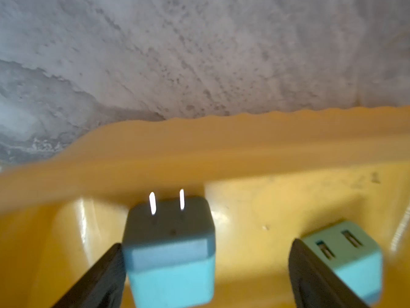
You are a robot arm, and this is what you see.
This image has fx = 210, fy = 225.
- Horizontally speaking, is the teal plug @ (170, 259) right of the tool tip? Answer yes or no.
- no
